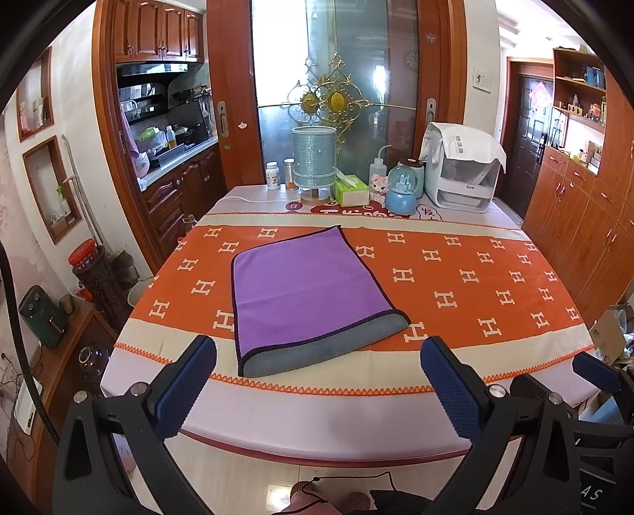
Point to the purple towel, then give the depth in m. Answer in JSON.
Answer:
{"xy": [305, 285], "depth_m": 0.494}

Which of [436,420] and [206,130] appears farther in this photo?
[206,130]

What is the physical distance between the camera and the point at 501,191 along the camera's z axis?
2607mm

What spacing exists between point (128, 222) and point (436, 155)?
5.091ft

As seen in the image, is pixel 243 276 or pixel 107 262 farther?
pixel 107 262

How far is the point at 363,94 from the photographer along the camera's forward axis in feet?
2.339

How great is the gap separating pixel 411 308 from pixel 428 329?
2.23 inches

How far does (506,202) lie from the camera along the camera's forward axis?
255.8 centimetres

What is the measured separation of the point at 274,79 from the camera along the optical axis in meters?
0.700

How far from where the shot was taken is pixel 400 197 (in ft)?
2.271

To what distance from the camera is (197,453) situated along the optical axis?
2.454ft

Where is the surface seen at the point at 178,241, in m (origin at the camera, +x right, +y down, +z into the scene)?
(-1.005, -0.201, 1.586)

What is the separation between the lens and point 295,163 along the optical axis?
711mm

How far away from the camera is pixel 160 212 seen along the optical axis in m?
1.377

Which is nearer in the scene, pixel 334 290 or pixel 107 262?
pixel 334 290

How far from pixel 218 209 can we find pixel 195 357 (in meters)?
0.799

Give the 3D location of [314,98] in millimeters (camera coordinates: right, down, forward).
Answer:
(-5, -635, 747)

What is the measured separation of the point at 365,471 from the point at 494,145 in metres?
1.313
